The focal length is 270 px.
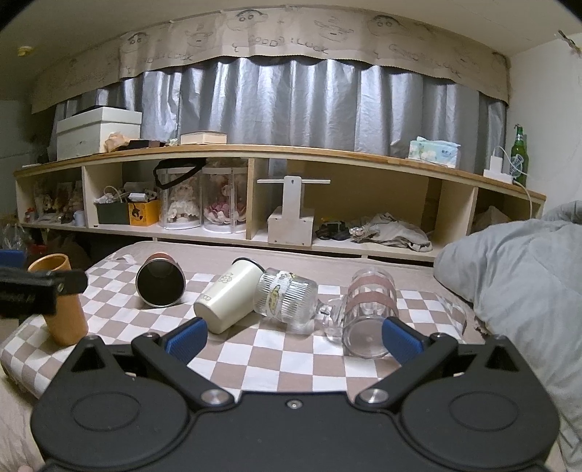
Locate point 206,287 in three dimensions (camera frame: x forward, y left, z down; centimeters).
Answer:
(48.2, 16.8, 6.7)

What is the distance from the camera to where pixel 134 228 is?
0.885 m

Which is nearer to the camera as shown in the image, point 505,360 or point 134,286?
point 505,360

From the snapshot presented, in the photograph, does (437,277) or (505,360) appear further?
(437,277)

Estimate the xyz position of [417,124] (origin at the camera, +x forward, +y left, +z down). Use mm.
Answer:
(957, -501, -528)

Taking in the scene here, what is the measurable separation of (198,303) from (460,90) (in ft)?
4.025

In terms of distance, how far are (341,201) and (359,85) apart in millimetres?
495

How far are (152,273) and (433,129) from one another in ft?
3.712

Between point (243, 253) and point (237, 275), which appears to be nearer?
point (237, 275)

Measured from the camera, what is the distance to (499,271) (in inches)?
19.46

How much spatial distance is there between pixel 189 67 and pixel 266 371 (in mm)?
1237

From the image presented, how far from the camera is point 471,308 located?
0.586m

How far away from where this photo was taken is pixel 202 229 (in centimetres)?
90.7

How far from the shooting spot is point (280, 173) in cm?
100.3

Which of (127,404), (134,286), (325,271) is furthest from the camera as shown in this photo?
(325,271)

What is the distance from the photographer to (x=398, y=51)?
81.8 centimetres

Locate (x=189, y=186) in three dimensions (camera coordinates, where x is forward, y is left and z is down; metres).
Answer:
(0.898, 0.385, -0.235)

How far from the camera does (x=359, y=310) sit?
331mm

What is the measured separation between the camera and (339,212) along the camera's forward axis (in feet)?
3.363

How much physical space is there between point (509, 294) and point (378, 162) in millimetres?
490

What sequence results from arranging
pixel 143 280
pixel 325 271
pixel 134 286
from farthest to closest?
pixel 325 271, pixel 134 286, pixel 143 280

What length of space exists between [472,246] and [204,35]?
128.0 cm

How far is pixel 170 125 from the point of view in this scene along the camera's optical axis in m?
1.042
